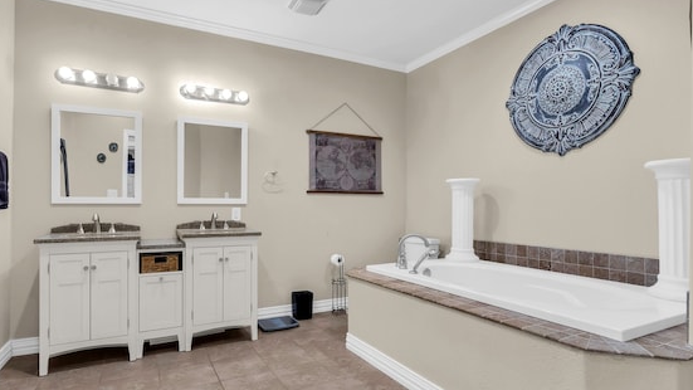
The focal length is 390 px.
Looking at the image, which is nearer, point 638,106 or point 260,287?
point 638,106

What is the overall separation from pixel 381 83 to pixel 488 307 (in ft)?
9.98

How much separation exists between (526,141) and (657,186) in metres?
0.99

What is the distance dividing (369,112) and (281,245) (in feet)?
5.76

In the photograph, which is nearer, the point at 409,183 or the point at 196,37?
the point at 196,37

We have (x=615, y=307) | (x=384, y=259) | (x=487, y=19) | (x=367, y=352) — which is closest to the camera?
(x=615, y=307)

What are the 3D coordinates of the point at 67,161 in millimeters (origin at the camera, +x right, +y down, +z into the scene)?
(-2138, -255, 2958)

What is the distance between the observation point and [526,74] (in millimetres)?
3218

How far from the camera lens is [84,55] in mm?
3039

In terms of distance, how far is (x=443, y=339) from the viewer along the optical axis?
2188mm

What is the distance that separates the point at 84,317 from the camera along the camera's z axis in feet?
8.54

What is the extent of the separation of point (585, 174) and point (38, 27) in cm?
416

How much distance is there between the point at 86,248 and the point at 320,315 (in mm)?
2146

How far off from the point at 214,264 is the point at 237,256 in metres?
0.18

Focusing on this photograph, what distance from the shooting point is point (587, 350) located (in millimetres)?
1519

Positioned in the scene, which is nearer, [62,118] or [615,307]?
[615,307]

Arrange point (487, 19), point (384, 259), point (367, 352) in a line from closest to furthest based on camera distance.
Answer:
point (367, 352) < point (487, 19) < point (384, 259)

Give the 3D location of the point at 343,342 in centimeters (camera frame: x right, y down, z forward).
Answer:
(-2, 118, 314)

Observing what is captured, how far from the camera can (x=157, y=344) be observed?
3.05 metres

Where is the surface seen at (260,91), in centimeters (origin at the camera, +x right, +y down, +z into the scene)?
(-82, -100, 374)

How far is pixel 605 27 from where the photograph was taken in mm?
2709

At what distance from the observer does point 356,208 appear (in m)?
4.26

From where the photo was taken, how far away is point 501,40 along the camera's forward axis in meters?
3.44
